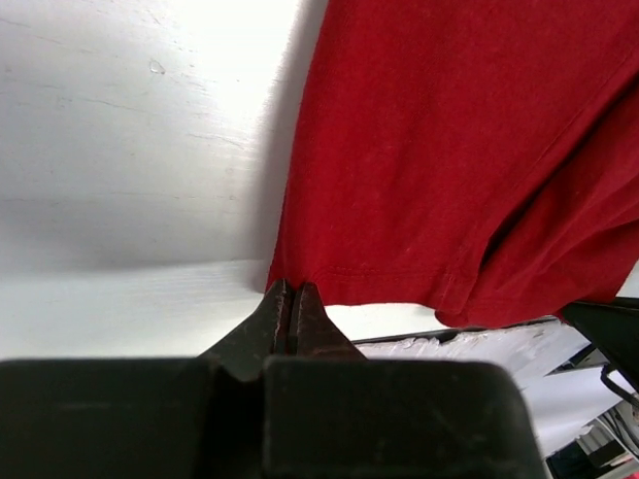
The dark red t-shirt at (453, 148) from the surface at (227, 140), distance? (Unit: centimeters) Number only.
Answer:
8.2
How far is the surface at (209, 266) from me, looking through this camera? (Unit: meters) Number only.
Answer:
0.151
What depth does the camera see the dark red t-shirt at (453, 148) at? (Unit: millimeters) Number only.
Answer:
149
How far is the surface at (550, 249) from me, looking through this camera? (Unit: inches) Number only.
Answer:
8.1
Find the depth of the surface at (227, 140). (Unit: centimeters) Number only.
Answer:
11.9
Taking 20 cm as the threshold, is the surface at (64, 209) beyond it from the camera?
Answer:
No
